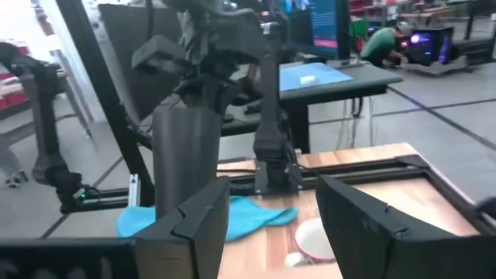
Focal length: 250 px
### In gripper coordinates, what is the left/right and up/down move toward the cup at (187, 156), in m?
0.078 m left, then 0.054 m down

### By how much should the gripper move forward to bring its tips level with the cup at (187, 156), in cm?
15.1 cm

